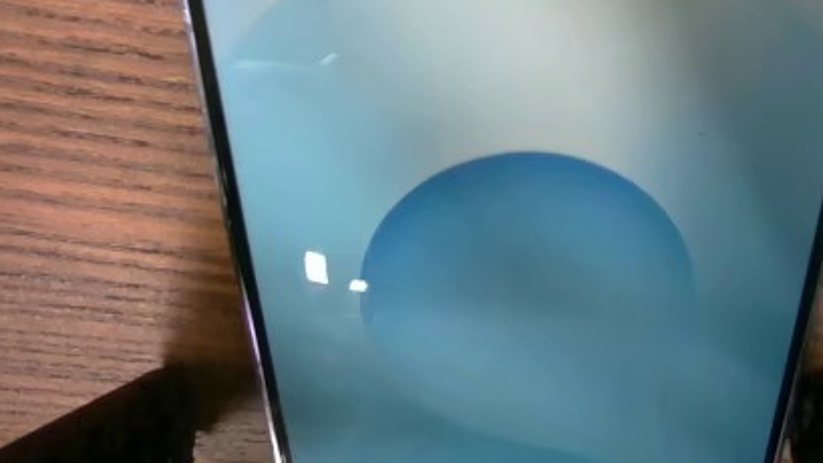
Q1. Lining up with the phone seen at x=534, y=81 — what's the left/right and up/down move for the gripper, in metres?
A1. 0.004 m to the right / 0.051 m up

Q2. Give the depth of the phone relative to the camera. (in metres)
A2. 0.068 m

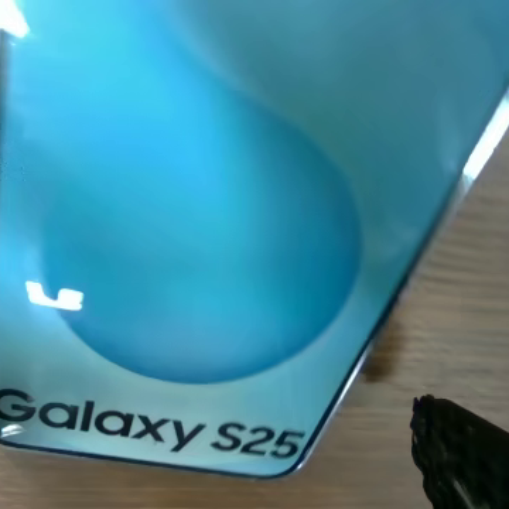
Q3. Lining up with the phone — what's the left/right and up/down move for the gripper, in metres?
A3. 0.005 m to the right / 0.058 m up

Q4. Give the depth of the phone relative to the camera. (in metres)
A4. 0.068 m

